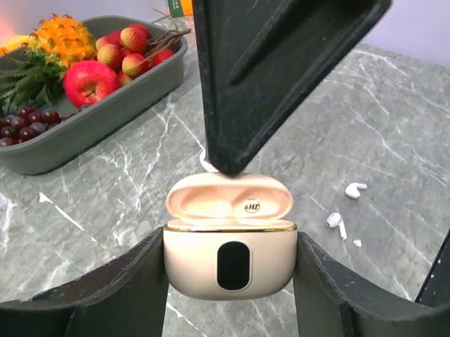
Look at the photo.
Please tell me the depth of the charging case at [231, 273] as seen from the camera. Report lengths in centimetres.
about 12.2 centimetres
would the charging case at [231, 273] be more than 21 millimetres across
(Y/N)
Y
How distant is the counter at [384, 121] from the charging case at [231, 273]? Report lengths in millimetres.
about 437 millimetres
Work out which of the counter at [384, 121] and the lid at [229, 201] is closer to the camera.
the lid
